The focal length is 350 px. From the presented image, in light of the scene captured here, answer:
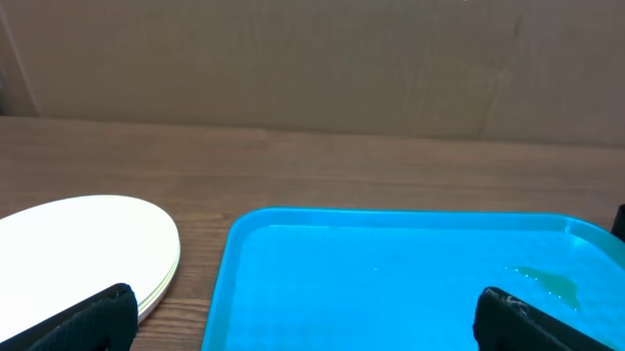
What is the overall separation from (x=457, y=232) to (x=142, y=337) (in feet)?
1.058

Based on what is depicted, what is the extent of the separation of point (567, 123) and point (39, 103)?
0.923 metres

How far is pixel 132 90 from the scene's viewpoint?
58.0 centimetres

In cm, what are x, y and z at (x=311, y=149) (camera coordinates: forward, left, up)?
(54.9, 0.1, 4.0)

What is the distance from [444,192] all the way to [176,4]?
18.36 inches

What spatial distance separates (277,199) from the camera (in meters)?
0.427

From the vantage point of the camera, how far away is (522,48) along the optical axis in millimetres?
553

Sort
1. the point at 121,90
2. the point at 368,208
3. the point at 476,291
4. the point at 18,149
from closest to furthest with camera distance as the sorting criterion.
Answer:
the point at 476,291, the point at 368,208, the point at 18,149, the point at 121,90

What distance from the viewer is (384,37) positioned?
0.538m

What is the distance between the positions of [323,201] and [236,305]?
17.8 cm

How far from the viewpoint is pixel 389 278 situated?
0.323 meters

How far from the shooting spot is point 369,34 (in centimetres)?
53.5

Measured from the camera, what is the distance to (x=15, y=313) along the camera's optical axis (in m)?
0.263

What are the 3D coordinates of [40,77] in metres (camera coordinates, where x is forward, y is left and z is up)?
(0.571, 0.451, 0.163)

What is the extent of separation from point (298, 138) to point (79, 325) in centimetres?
52.0

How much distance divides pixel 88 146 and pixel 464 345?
54.0cm

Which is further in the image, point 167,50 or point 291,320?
point 167,50

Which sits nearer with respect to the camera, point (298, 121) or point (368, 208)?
point (368, 208)

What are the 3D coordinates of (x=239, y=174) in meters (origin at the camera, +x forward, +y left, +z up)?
(0.470, 0.098, 0.001)

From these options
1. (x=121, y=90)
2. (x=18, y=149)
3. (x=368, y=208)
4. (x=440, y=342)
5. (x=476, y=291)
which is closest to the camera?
(x=440, y=342)

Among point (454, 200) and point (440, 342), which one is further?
point (454, 200)

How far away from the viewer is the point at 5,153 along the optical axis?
1.568 feet

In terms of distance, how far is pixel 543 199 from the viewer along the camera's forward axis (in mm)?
465
